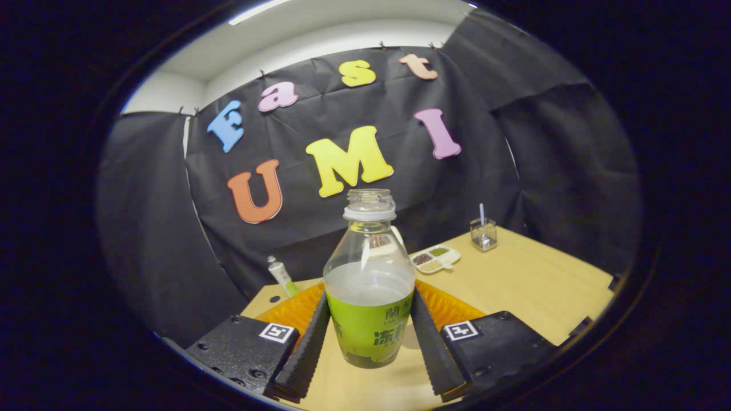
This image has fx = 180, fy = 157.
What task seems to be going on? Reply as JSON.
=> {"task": "holding or moving an open plastic bottle with a gripper"}
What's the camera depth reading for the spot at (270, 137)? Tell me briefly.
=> 726 mm, roughly.
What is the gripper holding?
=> The gripper is holding a clear plastic bottle with a green label.
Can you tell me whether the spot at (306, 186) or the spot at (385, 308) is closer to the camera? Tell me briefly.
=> the spot at (385, 308)
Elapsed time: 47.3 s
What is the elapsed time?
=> The elapsed time is 47.3 s.
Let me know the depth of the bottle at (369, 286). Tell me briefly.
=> The bottle at (369, 286) sits about 96 mm away.
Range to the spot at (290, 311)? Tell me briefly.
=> 90 mm.
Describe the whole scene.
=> A gripper with dark jaws and orange ribbed parts holds an open clear bottle with a green label above a light wooden table. Behind it, colorful letters spelling "Fast UMI" hang on a black cloth backdrop. A small clear container, a white tray with dark and green contents, and another bottle-like item sit on the table.
